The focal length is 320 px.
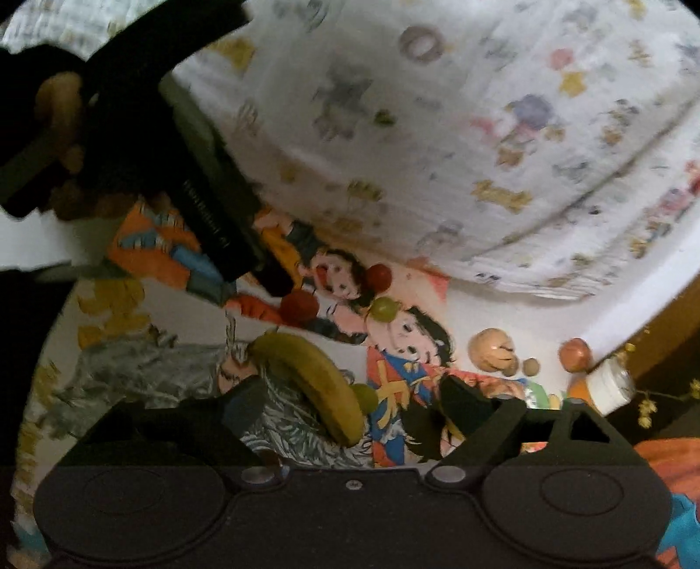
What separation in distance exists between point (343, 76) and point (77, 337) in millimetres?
278

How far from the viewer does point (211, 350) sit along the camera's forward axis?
0.716 ft

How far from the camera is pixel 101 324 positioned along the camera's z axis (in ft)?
0.561

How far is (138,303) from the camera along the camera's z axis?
0.198 meters

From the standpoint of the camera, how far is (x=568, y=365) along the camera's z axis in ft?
1.635

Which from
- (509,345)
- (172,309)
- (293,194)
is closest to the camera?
(172,309)

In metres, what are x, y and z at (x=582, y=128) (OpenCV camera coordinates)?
(0.229, -0.174, 0.232)

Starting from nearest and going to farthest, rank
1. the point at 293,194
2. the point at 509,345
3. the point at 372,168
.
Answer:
1. the point at 372,168
2. the point at 293,194
3. the point at 509,345

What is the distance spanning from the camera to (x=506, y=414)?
0.075 m

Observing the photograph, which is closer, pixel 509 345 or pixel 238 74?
pixel 238 74

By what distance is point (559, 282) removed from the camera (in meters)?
0.395

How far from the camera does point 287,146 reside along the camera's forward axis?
0.891 feet

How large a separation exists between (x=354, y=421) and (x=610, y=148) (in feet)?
1.222

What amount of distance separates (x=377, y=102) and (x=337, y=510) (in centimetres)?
28.2

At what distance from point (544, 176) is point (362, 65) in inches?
8.26

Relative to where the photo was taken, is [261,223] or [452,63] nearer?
[452,63]

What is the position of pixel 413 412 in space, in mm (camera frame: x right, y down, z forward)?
(54, 100, 281)

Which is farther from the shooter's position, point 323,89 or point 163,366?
point 323,89

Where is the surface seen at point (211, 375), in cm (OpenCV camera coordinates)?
(-9.8, 5.1, 20.7)

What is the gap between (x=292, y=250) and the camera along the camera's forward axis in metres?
0.329

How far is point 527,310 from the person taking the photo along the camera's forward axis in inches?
19.11

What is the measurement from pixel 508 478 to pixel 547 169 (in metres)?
0.329
